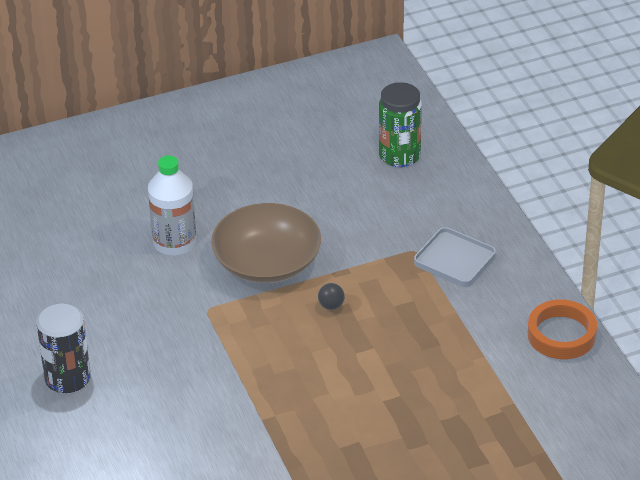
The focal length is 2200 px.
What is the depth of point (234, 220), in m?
3.348
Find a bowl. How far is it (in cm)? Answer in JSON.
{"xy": [266, 242], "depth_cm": 335.0}
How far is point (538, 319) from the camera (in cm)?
320.4
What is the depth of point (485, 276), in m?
3.293
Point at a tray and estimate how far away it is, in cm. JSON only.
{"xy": [454, 257], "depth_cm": 332.0}
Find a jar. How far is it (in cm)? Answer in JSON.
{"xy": [400, 124], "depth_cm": 341.5}
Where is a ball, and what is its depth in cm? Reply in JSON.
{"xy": [331, 296], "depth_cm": 321.7}
